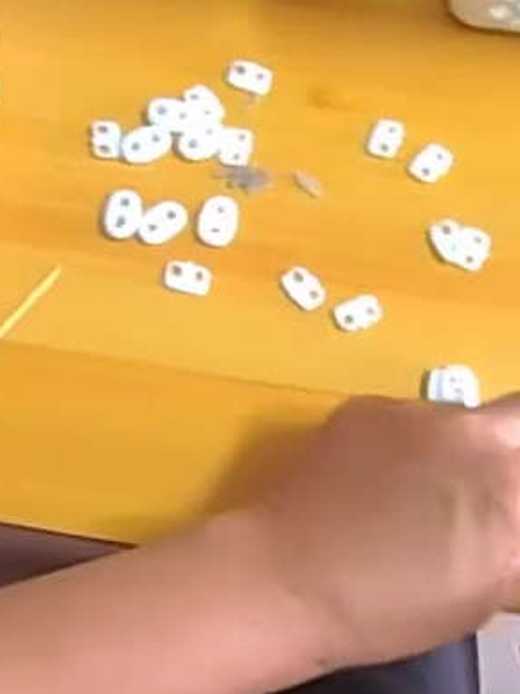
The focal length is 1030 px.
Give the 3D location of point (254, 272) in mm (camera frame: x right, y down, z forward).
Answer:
(-3, -33, 449)

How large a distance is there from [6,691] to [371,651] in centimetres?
11.8

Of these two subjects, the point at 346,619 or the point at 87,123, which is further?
the point at 87,123

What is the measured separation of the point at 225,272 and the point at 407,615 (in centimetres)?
17.0

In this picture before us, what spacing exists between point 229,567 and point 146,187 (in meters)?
0.186

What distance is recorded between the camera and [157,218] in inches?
17.74

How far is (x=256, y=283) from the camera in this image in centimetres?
44.8

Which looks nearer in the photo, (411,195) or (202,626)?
(202,626)

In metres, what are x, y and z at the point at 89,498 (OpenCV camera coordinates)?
(-0.070, 0.062, 0.416)

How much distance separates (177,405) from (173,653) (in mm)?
119

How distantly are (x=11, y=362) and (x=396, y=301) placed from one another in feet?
0.546

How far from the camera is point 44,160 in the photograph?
0.454 meters

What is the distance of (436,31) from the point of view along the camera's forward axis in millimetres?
501

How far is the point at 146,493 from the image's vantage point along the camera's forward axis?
1.373ft

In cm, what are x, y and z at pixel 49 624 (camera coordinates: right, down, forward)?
(-6.9, 9.0, 33.4)

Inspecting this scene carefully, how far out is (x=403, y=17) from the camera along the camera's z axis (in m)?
0.500

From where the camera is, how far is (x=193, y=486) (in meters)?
0.420

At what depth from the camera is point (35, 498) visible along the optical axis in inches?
16.31

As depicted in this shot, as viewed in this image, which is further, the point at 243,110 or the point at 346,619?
the point at 243,110

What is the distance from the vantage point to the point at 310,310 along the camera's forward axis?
44.6 centimetres

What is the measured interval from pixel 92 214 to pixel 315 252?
9.9 cm
